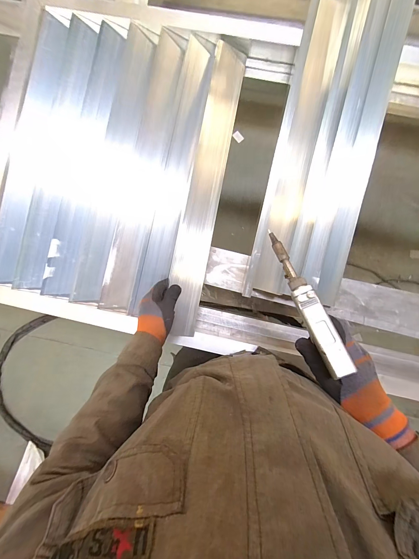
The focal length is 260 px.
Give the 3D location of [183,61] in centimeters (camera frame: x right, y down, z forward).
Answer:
(-6.5, -53.9, 64.5)

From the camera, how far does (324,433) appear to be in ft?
0.818

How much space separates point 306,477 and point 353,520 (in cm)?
3.8

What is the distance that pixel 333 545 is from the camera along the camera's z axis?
164 millimetres

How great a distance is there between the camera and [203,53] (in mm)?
646

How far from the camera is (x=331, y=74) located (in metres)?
0.567

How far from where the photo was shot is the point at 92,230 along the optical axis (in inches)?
25.60

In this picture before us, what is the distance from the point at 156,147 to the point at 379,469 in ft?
2.312

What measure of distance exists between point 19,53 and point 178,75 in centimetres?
39.3

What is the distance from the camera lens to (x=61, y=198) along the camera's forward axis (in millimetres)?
652

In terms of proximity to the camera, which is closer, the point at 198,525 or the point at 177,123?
the point at 198,525

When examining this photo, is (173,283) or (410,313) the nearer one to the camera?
(173,283)

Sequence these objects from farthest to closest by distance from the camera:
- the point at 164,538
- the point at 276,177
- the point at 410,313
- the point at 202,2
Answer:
the point at 202,2 > the point at 410,313 > the point at 276,177 > the point at 164,538

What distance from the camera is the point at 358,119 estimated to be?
1.905 feet

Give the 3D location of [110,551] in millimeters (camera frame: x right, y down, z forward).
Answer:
(-68, 187, 180)

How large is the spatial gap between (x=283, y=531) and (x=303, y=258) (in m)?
0.506

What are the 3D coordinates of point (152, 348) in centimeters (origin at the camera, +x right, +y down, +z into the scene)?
(-10.6, 13.1, 49.1)

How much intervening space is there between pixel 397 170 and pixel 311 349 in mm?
1580

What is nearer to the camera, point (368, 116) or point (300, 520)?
point (300, 520)

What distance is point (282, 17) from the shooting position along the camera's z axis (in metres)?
0.929

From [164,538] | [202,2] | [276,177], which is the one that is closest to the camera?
[164,538]

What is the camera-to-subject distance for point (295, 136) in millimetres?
606

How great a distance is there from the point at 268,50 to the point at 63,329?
1.528 meters
